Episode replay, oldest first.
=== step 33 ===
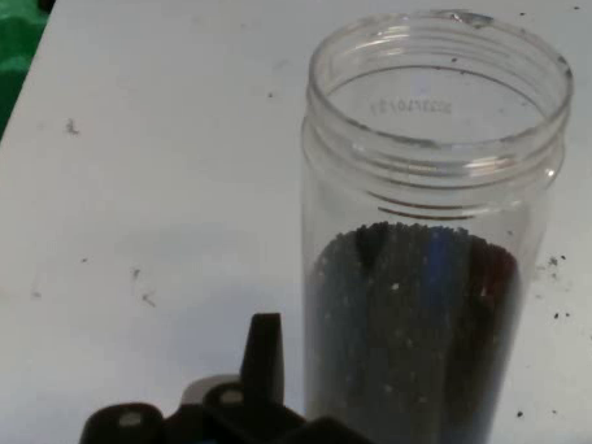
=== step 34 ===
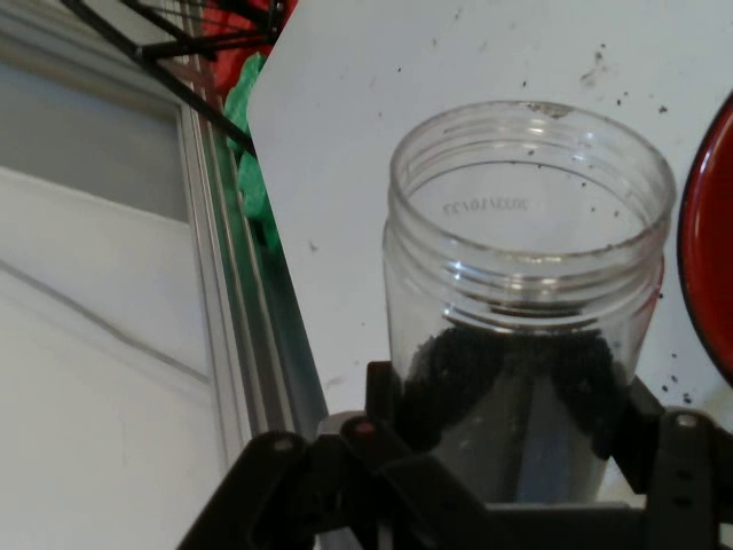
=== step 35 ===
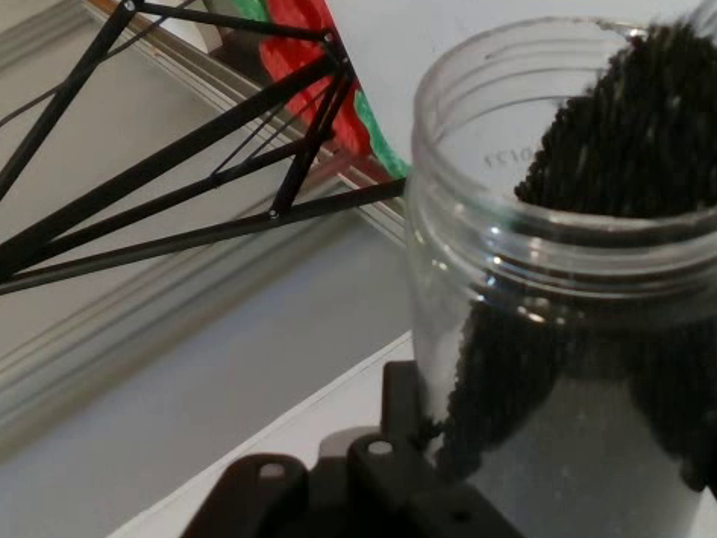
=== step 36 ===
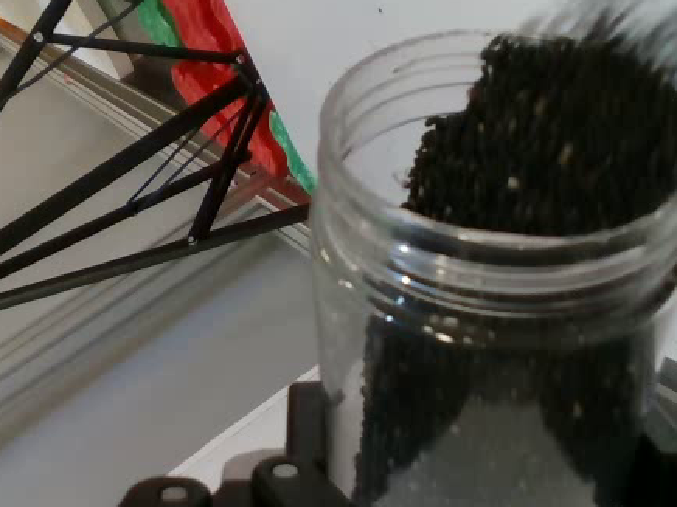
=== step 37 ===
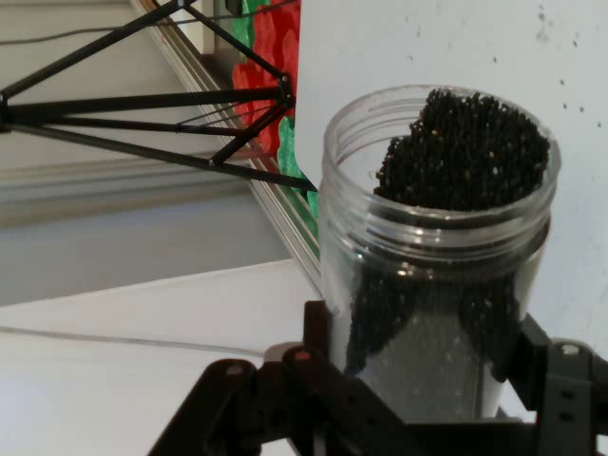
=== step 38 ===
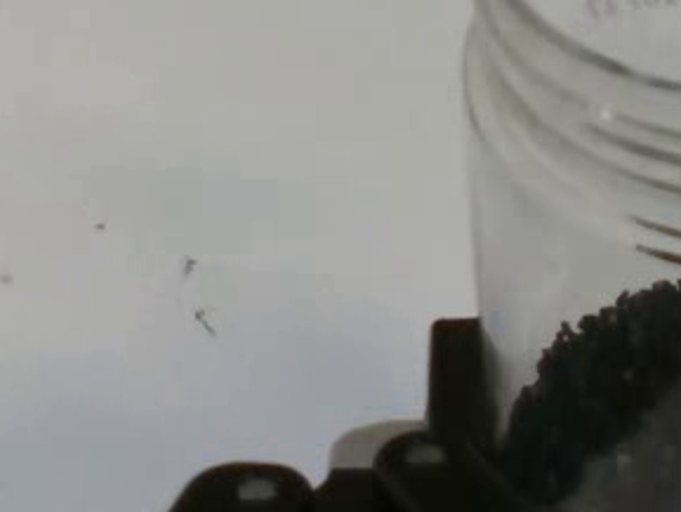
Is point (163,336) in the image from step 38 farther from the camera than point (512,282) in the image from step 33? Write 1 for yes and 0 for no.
1
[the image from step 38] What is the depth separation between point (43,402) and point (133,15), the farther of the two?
10.1cm
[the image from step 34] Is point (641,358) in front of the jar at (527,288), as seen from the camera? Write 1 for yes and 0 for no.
0
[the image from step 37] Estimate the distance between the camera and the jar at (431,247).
13.0cm
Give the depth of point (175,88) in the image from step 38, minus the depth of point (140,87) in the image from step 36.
-130.1cm
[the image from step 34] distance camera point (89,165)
92.2cm
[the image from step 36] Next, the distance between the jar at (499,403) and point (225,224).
105.9cm
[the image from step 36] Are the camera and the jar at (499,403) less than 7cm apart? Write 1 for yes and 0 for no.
0
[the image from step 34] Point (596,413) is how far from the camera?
15.0cm
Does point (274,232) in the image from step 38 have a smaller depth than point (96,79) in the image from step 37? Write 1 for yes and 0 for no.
1
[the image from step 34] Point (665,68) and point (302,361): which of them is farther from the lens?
point (302,361)
